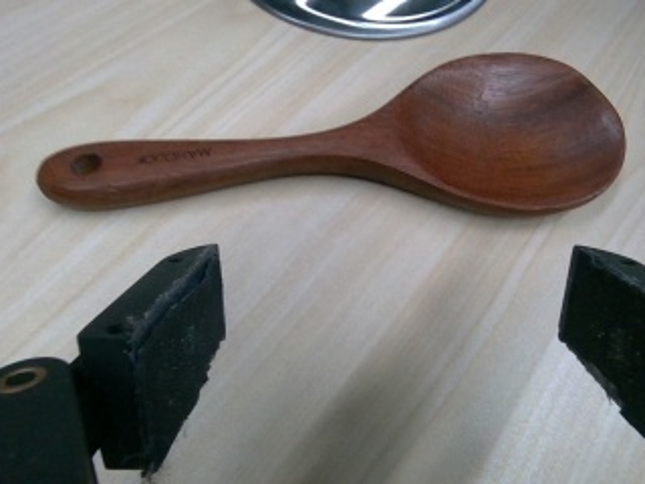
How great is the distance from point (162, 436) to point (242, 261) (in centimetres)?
8.5

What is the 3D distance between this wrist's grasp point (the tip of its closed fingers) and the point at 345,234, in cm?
4.7

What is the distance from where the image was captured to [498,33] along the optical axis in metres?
0.21

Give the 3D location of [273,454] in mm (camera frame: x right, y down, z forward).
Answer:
(-14, 61, 127)

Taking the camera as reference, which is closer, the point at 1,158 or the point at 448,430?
the point at 448,430

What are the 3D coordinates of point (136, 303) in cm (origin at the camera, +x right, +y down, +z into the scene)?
(-3.0, 1.0, 7.2)

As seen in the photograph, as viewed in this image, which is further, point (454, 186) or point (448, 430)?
point (454, 186)

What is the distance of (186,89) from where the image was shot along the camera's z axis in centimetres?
18.5

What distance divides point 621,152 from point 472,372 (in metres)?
0.10

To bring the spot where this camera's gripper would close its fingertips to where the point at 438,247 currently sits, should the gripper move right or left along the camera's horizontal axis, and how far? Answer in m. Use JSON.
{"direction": "right", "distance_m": 0.024}

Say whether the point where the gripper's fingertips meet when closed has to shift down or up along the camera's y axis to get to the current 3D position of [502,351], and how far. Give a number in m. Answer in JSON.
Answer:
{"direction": "down", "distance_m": 0.029}

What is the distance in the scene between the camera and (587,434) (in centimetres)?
12.9

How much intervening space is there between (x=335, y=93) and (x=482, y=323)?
111 mm

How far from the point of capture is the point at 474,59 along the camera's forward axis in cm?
17.5

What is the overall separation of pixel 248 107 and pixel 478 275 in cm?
11.2

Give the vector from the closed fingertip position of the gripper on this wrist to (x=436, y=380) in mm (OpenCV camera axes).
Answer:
(18, 36, 24)

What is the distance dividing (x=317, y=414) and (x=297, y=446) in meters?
0.01

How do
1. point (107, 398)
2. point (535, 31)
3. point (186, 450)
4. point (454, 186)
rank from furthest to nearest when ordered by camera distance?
1. point (535, 31)
2. point (454, 186)
3. point (186, 450)
4. point (107, 398)

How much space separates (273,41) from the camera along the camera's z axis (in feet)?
0.65

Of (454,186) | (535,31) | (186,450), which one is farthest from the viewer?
(535,31)

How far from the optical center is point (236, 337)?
142 mm

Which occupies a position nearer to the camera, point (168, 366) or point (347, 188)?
point (168, 366)

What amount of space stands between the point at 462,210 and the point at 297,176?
64 mm

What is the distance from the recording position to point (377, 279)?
15.0 cm

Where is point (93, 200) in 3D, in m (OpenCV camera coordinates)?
(-0.076, -0.014, 0.153)

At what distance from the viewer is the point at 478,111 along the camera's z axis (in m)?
0.17

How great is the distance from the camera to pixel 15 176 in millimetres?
166
